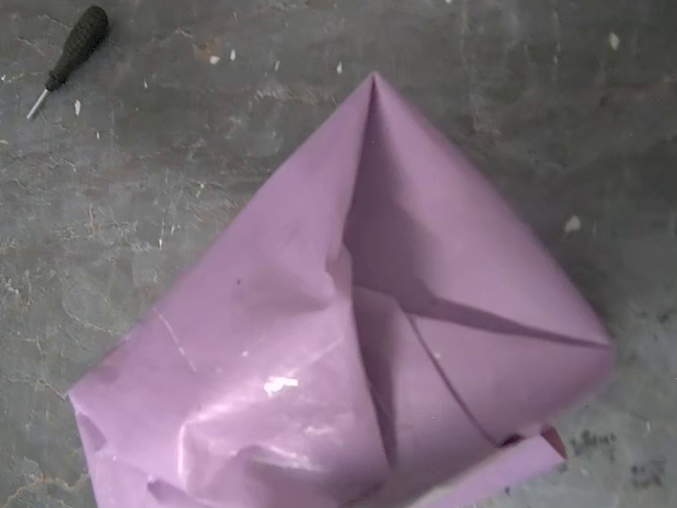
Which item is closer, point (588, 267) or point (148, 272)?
point (588, 267)

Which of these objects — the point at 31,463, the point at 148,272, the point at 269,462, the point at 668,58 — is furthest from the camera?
the point at 31,463

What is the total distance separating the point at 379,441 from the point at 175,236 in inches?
9.49

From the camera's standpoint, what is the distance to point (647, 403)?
0.20 m

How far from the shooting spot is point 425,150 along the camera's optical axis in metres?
0.10

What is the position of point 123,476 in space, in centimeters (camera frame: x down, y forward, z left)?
(5.4, 11.5, 5.6)

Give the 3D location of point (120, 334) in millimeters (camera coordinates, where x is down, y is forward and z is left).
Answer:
(52, 310, 151)

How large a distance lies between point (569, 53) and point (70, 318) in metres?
0.34

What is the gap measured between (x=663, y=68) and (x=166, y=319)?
0.677ft

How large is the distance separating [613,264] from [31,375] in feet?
1.26

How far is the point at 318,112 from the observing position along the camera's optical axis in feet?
0.87

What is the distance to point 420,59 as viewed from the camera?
0.806 feet

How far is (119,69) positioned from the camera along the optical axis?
331mm

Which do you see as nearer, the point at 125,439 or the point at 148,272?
the point at 125,439

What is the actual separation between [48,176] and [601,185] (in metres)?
0.36

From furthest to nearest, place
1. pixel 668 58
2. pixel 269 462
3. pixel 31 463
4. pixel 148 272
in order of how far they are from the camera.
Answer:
1. pixel 31 463
2. pixel 148 272
3. pixel 668 58
4. pixel 269 462

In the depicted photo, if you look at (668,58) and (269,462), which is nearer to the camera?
(269,462)

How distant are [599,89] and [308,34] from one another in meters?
0.14

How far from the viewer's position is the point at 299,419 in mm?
90

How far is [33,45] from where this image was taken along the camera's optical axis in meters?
0.37

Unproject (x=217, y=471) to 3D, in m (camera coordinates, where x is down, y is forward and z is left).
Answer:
(0.043, 0.095, 0.025)

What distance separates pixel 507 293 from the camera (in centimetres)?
9.2

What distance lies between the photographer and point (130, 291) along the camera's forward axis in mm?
309
